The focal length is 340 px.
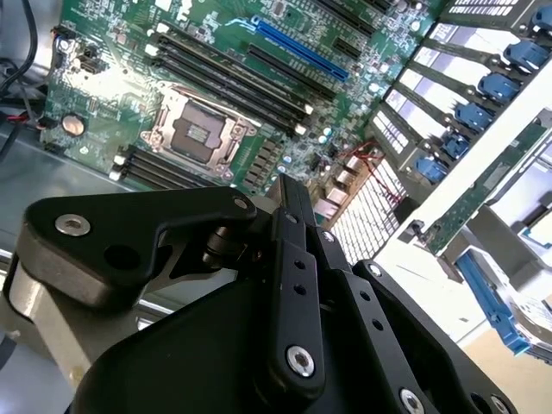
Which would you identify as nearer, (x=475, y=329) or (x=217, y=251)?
(x=217, y=251)

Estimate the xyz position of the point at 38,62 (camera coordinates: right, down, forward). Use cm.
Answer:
(-22.0, -13.4, 31.4)

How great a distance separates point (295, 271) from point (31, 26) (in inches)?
12.22

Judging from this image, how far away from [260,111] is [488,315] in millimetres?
302

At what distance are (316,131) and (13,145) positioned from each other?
11.84 inches

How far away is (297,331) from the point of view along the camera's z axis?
0.068 m

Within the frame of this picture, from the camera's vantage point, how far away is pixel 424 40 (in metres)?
0.294

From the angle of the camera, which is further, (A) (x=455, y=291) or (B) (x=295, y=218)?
(A) (x=455, y=291)

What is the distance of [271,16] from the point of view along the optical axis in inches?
11.37

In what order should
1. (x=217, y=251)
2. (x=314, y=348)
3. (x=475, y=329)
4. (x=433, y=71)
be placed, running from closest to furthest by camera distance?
(x=314, y=348) < (x=217, y=251) < (x=433, y=71) < (x=475, y=329)

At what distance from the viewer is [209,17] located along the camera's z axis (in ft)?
0.950

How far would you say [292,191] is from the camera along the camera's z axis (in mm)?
139

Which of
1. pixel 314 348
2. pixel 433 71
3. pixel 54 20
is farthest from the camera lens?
pixel 54 20

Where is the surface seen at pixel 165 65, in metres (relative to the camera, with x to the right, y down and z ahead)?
(-0.100, -0.127, 0.307)

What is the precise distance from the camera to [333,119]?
0.334m

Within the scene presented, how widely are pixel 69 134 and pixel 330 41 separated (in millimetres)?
268

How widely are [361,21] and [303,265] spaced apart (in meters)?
0.269

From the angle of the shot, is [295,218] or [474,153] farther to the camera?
[474,153]

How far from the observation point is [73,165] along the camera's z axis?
35.5 cm

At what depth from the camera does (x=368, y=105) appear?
1.071ft

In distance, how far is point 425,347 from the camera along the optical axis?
88 millimetres

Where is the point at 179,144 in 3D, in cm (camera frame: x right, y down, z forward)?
(-9.7, -6.3, 34.6)

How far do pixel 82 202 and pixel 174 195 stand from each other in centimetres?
2.4
